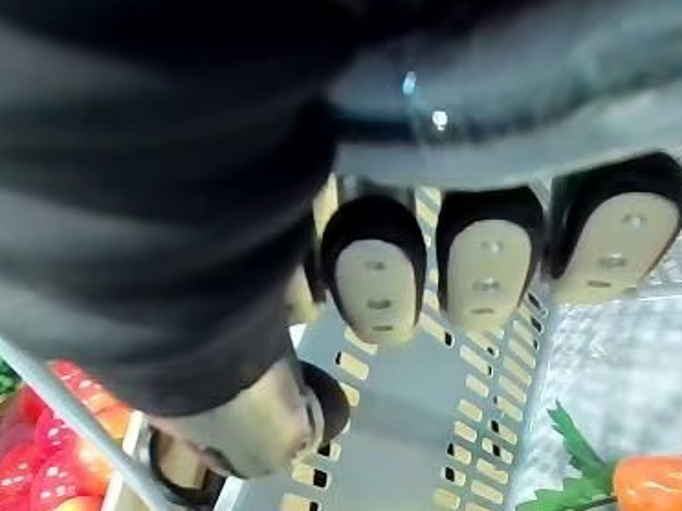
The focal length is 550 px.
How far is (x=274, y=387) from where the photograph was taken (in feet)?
0.295

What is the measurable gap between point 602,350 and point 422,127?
299 mm

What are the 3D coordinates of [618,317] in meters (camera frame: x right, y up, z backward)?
(0.168, -0.037, -0.324)

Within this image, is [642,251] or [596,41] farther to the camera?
[642,251]

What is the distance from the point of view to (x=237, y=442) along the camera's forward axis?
9.6cm

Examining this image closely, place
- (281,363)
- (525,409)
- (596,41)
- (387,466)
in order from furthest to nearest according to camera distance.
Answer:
1. (525,409)
2. (387,466)
3. (281,363)
4. (596,41)

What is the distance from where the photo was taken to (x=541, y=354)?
1.082ft

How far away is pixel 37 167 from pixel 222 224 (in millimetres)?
18

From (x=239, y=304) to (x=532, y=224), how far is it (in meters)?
0.048

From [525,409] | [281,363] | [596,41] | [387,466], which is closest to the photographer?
[596,41]

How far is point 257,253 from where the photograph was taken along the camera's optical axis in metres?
0.069

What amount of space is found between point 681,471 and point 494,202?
0.223 m

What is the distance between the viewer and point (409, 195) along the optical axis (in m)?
0.097

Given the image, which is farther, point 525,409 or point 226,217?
point 525,409

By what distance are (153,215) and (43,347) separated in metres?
0.028

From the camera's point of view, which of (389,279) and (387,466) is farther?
(387,466)

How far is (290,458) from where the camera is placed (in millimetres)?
109

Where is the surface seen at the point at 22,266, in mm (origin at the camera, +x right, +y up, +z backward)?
(-34, -1, -62)

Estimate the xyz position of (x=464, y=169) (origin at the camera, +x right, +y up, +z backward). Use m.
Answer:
(0.015, 0.010, -0.068)

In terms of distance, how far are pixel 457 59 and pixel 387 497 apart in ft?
0.671

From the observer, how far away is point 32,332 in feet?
0.230

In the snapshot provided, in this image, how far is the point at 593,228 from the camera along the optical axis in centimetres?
8.8

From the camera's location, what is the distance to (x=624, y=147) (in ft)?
0.202
